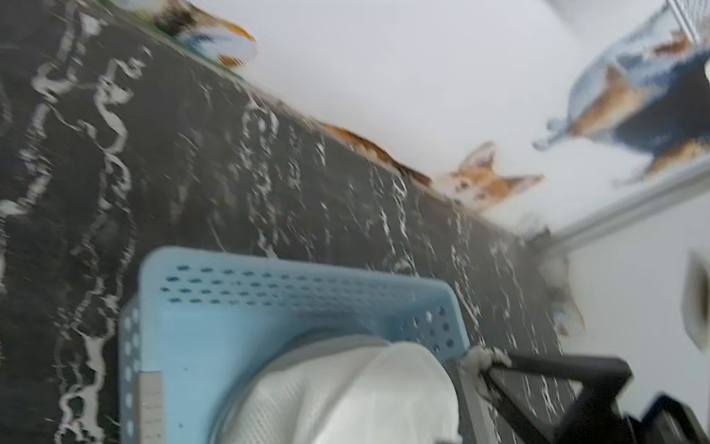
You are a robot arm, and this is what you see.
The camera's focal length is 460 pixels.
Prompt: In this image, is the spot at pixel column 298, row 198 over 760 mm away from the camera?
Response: Nope

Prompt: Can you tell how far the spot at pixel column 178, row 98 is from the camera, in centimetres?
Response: Roughly 42.2 cm from the viewpoint.

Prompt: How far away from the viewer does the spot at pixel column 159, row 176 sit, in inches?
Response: It's roughly 14.8 in from the lens.

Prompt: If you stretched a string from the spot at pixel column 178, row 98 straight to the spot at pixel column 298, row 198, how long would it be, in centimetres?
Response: It's about 13.8 cm.

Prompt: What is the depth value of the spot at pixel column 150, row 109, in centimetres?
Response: Estimated at 39.7 cm.

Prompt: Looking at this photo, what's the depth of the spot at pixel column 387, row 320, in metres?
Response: 0.464 m, roughly.

